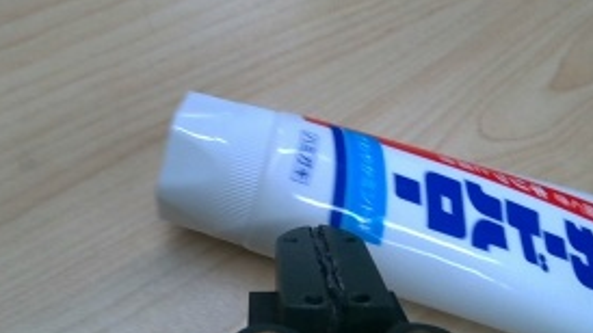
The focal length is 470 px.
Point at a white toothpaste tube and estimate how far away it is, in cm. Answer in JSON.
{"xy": [501, 247], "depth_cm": 12.9}
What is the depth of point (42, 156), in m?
0.153
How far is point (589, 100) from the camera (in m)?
0.186
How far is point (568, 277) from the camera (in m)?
0.130
